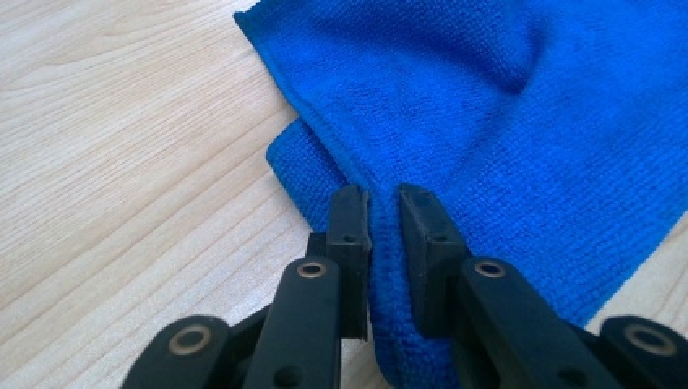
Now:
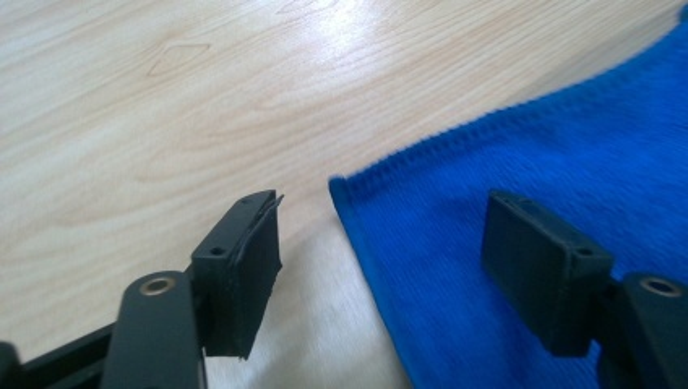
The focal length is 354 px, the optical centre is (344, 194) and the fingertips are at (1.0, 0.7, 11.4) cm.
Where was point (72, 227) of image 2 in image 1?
[59, 65]
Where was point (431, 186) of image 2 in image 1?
[310, 11]
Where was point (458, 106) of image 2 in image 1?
out of view
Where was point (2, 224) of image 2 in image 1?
[5, 67]
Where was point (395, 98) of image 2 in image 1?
out of view
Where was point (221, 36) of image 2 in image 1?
out of view
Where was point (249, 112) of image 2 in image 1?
out of view
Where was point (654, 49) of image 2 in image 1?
out of view
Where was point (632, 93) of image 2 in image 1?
out of view
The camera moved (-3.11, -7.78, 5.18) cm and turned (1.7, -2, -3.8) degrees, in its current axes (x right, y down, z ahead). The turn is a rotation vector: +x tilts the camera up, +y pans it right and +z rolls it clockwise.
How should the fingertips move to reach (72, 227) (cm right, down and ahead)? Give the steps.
In image 1: (59, 65)
Lens distortion: small
Corrected for the turn = (59, 65) rotated by (-1.7, 2, 3.8) degrees = (90, 63)
Parallax in y = 63 - 227 = -164 px
Pixels from centre = 63 - 194 = -131 px
Depth = (focal length × move down - pixels from centre × move ahead) / parallax = (354 × (-7.78) - (-131) × 5.18) / (-164) = (-2754.12 - (-678.58)) / (-164) = -2075.54 / (-164) = 12.7 cm
Right of the camera = (x - centre x) × depth / focal length = (72 - 344) × 12.7 / 354 = -9.8 cm
Down from the camera = (y - centre y) × depth / focal length = (227 - 194) × 12.7 / 354 = 1.2 cm
Offset = (right, down, depth) - fingertips = (-9.8, 1.2, 12.7) - (1.0, 0.7, 11.4) = (-10.8, 0.5, 1.3) cm
Between the fingers? no
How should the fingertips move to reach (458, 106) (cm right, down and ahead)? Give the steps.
In image 1: out of view, so can't triangulate
Depth by eye ≈ 14.1 cm
Right of the camera = (x - centre x) × depth / focal length = (458 - 344) × 14.1 / 354 = 4.5 cm
Down from the camera = (y - centre y) × depth / focal length = (106 - 194) × 14.1 / 354 = -3.5 cm
Offset = (right, down, depth) - fingertips = (4.5, -3.5, 14.1) - (1.0, 0.7, 11.4) = (3.5, -4.2, 2.7) cm
Between the fingers? no
